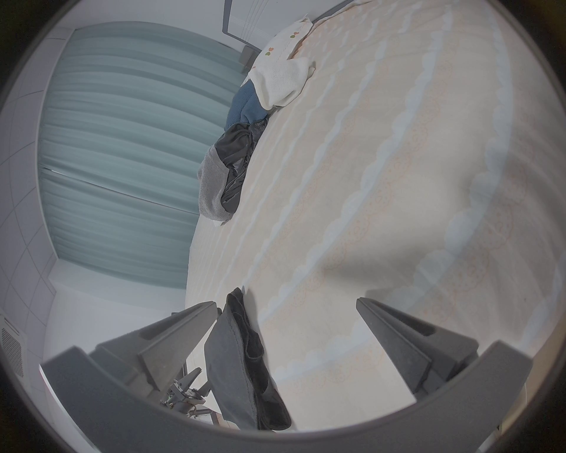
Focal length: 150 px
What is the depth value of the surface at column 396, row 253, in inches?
~3.3 in.
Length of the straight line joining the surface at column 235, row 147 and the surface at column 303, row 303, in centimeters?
~39.8 cm.
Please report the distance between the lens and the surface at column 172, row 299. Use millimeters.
~2101 mm.
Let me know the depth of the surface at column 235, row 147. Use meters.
~0.371 m.
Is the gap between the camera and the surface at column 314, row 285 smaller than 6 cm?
Nope.
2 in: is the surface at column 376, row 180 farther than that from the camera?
Yep.
